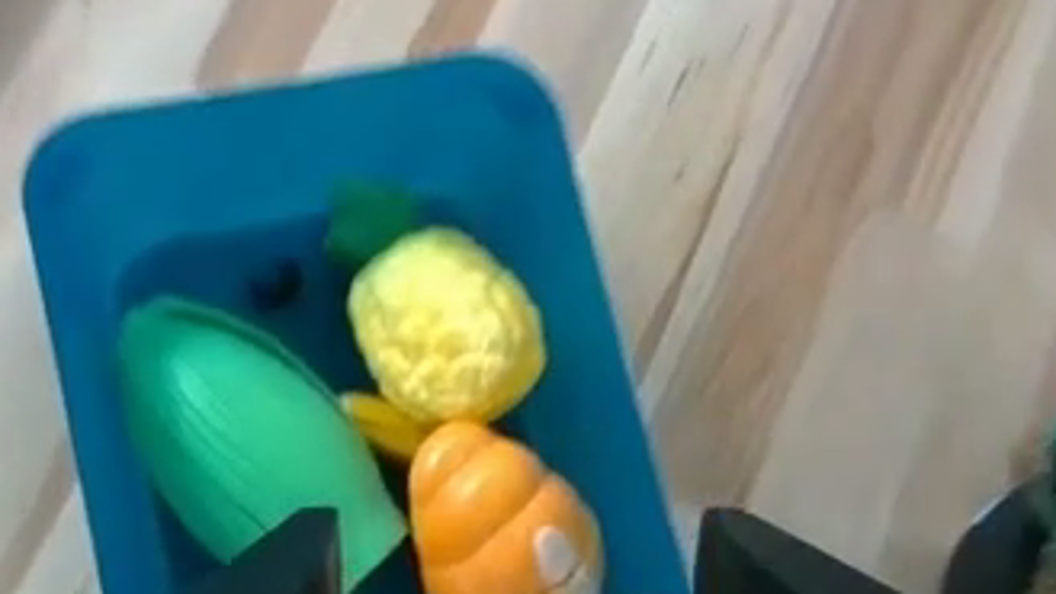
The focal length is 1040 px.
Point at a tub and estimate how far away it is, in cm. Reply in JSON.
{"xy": [280, 117], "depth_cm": 25.3}
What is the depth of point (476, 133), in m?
0.27
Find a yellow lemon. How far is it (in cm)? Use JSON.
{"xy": [444, 325], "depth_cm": 25.7}
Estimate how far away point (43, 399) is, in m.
0.28
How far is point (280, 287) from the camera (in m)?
0.29
